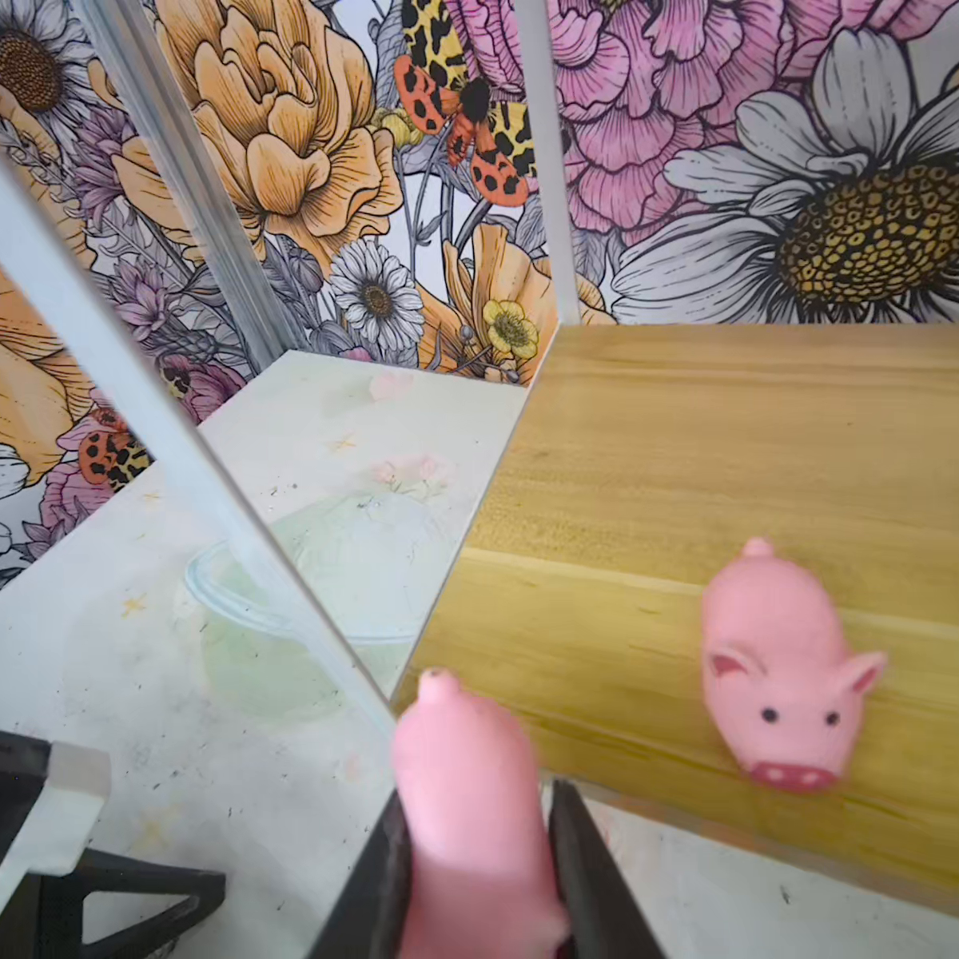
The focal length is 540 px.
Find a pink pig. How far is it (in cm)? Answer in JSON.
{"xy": [782, 677], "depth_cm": 10.8}
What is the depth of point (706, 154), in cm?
35.2
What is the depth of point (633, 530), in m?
0.17
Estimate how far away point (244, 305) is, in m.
0.67
